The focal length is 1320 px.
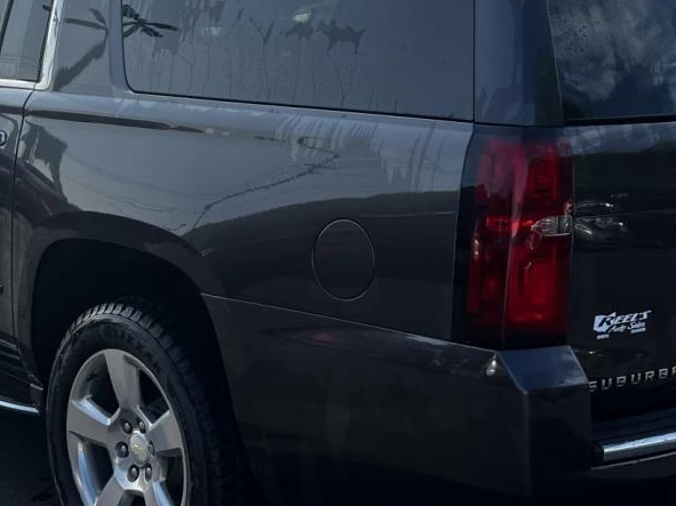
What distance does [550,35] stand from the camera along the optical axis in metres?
2.73

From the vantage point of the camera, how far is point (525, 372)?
8.68ft

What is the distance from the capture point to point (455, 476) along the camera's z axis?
275 cm

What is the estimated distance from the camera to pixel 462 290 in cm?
268

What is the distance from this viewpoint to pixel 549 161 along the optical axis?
8.70 ft

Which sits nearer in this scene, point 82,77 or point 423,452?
point 423,452

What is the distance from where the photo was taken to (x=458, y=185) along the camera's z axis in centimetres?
267

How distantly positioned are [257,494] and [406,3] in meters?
1.26

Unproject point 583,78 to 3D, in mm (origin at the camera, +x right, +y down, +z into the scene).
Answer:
(511, -366, 2783)

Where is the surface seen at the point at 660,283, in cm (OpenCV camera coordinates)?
(68, 6, 284)

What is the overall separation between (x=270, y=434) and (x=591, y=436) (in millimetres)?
761

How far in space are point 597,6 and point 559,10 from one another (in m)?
0.13

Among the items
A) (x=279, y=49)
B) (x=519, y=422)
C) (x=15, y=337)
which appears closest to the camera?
(x=519, y=422)

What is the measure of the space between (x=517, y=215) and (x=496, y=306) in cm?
19

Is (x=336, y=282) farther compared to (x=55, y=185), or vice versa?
(x=55, y=185)

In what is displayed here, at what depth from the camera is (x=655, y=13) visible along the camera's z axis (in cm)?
299

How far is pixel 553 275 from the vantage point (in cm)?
267

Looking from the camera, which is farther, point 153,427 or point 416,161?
point 153,427

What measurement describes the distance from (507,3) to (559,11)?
13cm

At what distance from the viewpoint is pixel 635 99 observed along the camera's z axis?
2.87 meters

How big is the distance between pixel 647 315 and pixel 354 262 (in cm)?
63

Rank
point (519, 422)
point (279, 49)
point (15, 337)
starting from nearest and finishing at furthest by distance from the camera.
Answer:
1. point (519, 422)
2. point (279, 49)
3. point (15, 337)

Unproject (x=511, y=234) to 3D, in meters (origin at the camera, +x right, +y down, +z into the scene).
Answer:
(0.34, -0.04, 2.64)
